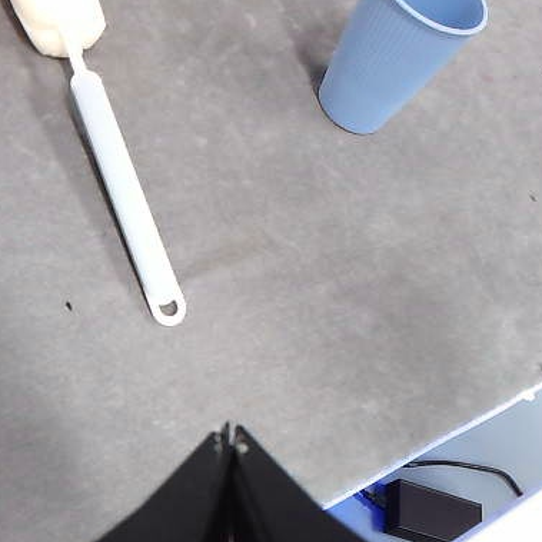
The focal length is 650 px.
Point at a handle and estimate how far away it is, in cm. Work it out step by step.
Pixel: (125, 190)
Edge pixels: (76, 62), (174, 323)
Apparent span = √((174 − 76)² + (323 − 62)²) = 279 px
True span ≈ 17.1 cm
Distance from the camera = focal length × true span / apparent span = 650 × 17.1 / 279 = 39.8 cm
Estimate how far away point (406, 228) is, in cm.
46.4
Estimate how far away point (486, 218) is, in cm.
49.9
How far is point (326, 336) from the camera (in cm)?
39.5
